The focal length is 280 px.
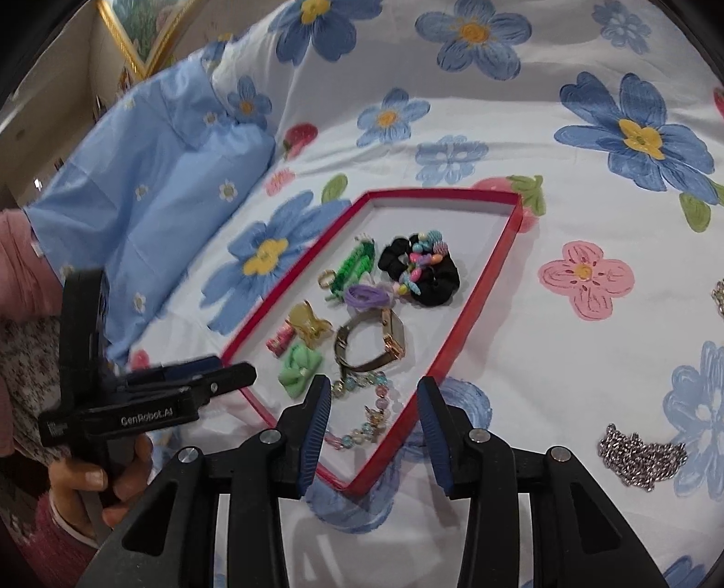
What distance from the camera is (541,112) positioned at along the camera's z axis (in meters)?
0.299

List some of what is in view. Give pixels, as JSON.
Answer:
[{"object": "pastel bead bracelet", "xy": [369, 407]}]

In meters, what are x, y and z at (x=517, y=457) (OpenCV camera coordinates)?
(0.047, 0.049, 0.066)

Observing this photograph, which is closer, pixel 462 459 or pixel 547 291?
pixel 462 459

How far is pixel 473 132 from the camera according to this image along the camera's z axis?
353 mm

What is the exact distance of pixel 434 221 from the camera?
305 mm

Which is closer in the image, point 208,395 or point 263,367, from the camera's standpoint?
point 208,395

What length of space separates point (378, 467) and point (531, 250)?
0.214 meters

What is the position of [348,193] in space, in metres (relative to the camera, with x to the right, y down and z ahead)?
(-0.022, -0.159, 0.427)

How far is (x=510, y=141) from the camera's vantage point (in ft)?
1.020

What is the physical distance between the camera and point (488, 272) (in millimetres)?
195

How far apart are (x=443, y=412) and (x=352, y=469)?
111 mm

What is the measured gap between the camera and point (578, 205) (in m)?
0.213

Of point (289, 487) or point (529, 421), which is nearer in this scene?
point (289, 487)

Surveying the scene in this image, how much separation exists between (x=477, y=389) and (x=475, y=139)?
0.352m

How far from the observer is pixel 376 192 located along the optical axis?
14.50 inches

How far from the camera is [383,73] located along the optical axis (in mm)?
398

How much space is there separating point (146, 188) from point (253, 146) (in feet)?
1.100
